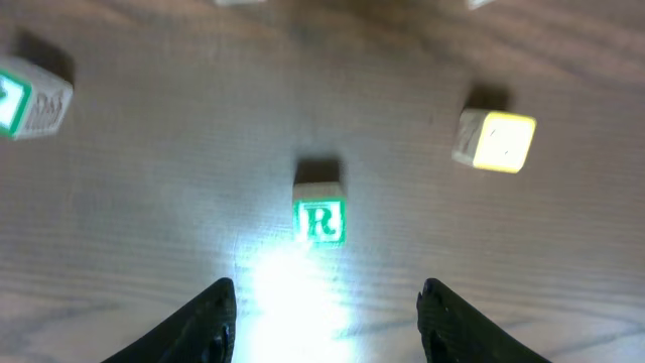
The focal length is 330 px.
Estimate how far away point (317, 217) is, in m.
0.18
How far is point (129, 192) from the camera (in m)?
0.20
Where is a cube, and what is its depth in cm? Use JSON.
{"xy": [496, 131], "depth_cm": 18.1}
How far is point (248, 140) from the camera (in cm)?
20.2
